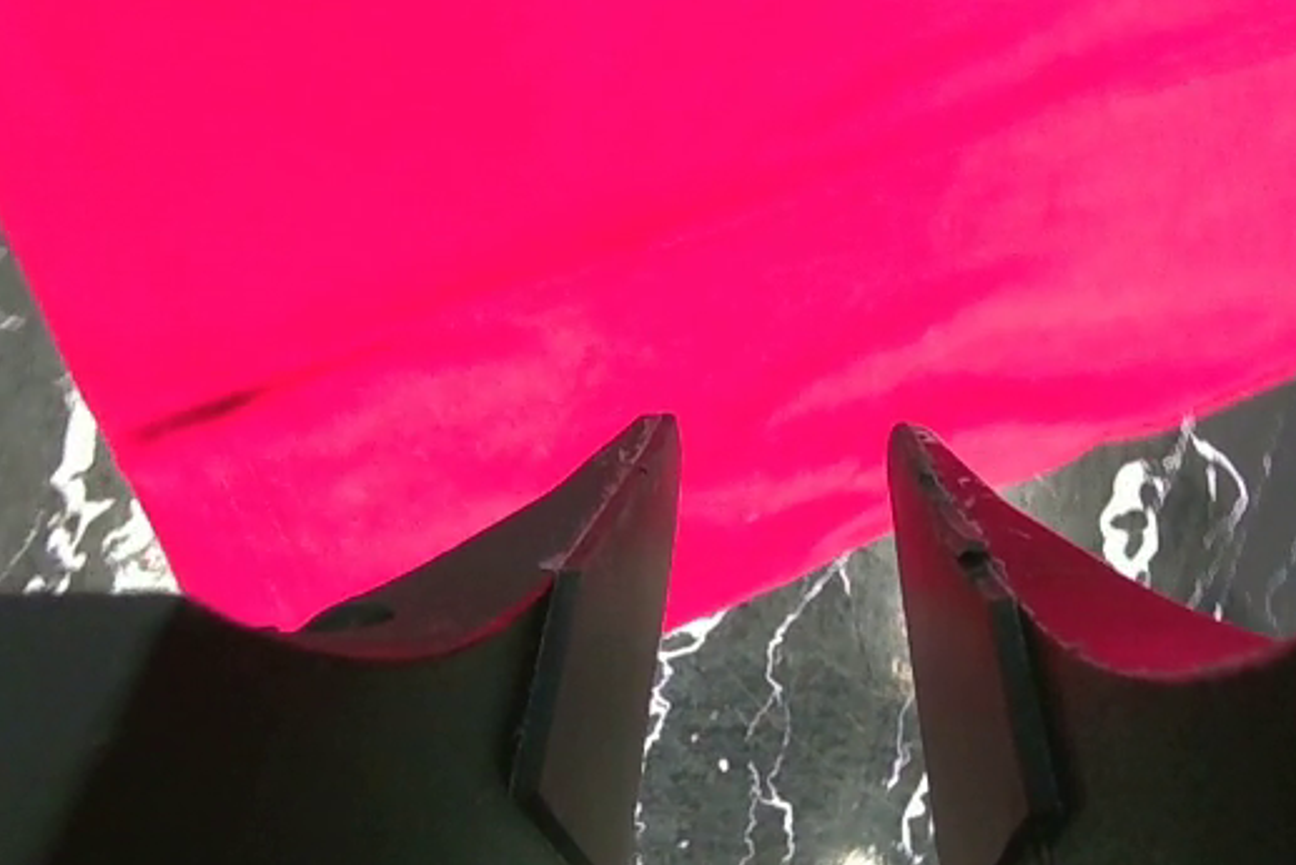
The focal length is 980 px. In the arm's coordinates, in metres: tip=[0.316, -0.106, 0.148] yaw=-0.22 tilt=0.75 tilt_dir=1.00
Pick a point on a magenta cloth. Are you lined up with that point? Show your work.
Magenta cloth: pixel (1019, 86)
Going straight down, the gripper lands at: (637, 305)
Error right in the image ~ 0.116 m
Error up in the image ~ 0.064 m
Image right, in the arm's axes = (cos(yaw), sin(yaw)) = (cos(-0.22), sin(-0.22)) = (0.976, -0.218)
Image up, in the arm's axes = (-sin(yaw), cos(yaw)) = (0.218, 0.976)
Move = error right * image right + error up * image up = 0.116 * (0.976, -0.218) + 0.064 * (0.218, 0.976) = (0.127, 0.037) m
Goal = tip + move = (0.316, -0.106) + (0.127, 0.037) = (0.443, -0.069) m
Length of the move = sqrt(0.127**2 + 0.037**2) = 0.132 m
Lined up (within 0.02 m)? 0.132 >= 0.02, so no
